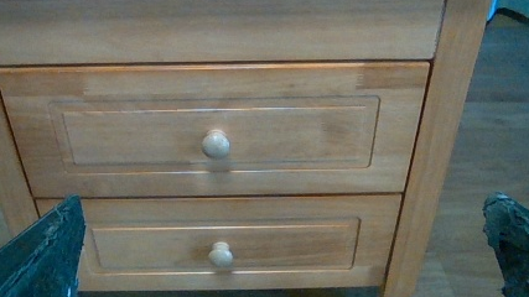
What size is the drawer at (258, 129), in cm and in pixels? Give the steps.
Physical span ≈ 36.7 cm
Edge pixels: (13, 133), (415, 127)
Span in the image = √((415 − 13)² + (133 − 127)²) = 402 px
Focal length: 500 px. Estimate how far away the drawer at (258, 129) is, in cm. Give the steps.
Depth = focal length × physical span ÷ span in the image = 500 × 36.7 ÷ 402 = 45.6 cm
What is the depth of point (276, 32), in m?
0.399
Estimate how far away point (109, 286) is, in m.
0.569
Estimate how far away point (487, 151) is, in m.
1.041
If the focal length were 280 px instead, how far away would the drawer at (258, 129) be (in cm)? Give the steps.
Depth = focal length × physical span ÷ span in the image = 280 × 36.7 ÷ 402 = 25.6 cm
